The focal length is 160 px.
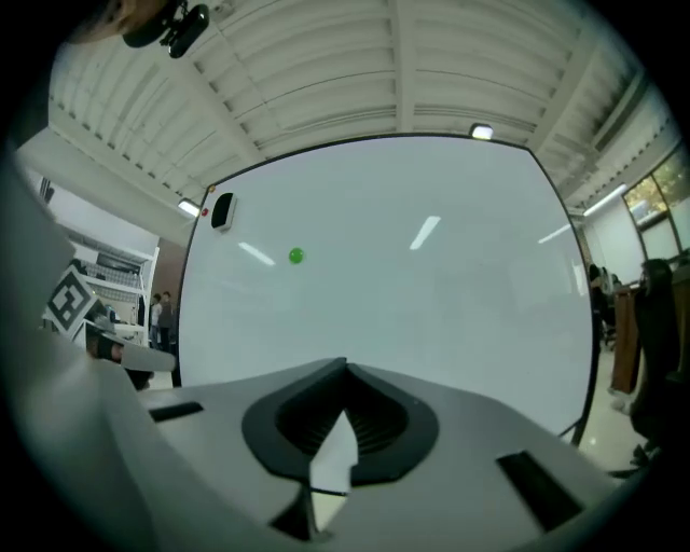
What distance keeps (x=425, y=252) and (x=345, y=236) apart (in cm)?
15.3

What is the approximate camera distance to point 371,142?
0.375 m

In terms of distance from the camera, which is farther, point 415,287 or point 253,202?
point 253,202

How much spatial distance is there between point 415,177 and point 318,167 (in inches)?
9.59

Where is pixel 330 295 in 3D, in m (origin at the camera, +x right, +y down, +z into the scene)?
(-0.024, 0.039, 0.291)

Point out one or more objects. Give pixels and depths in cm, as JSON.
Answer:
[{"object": "green magnet", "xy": [297, 256], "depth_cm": 32.4}]

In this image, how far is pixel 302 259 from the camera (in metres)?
0.320

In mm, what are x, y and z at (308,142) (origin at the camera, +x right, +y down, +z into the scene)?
(-367, -1384, 1425)

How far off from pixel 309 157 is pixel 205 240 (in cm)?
39.8

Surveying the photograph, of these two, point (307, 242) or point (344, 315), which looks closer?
point (344, 315)

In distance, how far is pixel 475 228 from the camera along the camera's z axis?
0.269m

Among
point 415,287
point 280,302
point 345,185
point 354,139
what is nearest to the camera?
point 415,287

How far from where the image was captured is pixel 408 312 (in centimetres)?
26.0

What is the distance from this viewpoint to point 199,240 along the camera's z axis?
16.24 inches

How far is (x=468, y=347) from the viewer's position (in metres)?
0.225

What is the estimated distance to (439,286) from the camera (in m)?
0.259

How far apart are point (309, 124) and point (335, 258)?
1.707 metres

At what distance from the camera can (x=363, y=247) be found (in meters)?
0.302
